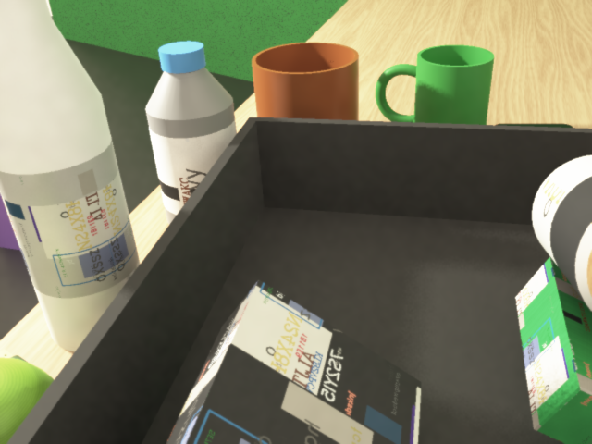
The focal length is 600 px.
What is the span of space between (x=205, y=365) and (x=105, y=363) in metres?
0.041

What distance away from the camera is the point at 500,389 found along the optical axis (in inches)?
11.91

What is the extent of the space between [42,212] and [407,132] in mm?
240

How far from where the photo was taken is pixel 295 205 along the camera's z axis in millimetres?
464

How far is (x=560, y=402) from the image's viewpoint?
234 mm

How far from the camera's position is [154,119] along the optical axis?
0.409m

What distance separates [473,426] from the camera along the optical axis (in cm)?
28.4

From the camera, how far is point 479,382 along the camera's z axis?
0.307 m

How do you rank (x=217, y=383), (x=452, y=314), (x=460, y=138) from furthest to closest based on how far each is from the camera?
1. (x=460, y=138)
2. (x=452, y=314)
3. (x=217, y=383)

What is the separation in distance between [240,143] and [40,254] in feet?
0.491

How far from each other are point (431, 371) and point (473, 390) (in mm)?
23

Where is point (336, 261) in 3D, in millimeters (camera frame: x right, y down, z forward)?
(27, 26, 404)

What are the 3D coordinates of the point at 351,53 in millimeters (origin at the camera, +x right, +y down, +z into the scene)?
(46, -140, 498)

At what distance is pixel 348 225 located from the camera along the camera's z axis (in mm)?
442

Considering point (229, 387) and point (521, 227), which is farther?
point (521, 227)

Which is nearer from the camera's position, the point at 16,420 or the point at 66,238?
the point at 16,420

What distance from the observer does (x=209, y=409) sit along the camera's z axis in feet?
0.664
